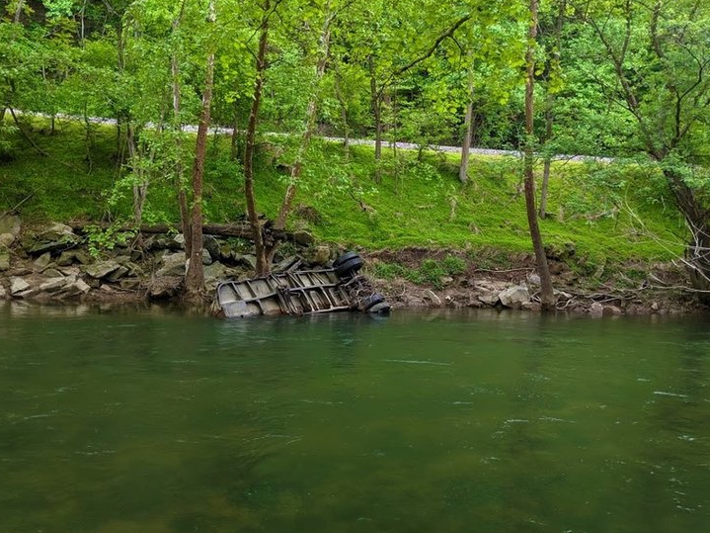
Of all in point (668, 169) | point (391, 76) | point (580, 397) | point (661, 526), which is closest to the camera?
point (661, 526)

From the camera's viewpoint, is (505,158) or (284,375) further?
(505,158)

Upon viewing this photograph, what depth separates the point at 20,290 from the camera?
18643 mm

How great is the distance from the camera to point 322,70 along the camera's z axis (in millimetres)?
20966

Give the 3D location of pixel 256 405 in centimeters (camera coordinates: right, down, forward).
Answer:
(-120, 169, 774)

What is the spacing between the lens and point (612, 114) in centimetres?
2073

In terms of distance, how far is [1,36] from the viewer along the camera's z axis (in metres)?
19.4

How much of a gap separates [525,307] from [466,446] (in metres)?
15.9

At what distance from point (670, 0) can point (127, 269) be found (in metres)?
19.5

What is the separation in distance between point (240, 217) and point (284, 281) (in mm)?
5068

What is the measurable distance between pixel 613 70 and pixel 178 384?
64.3 ft

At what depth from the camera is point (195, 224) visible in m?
18.8

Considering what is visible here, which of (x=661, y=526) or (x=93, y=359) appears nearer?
(x=661, y=526)

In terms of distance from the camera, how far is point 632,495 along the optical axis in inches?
204

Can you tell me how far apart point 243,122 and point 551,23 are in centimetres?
1266

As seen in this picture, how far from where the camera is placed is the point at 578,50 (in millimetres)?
21605

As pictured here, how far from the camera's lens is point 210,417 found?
7.16 meters

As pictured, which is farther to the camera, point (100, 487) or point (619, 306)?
point (619, 306)

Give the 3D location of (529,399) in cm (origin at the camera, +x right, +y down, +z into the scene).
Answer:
(230, 176, 840)

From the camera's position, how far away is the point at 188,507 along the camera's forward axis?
4.69 m

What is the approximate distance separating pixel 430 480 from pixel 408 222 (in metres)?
21.5

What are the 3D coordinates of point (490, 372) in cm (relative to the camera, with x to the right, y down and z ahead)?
(218, 170, 1029)

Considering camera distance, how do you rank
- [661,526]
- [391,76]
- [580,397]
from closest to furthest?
[661,526]
[391,76]
[580,397]
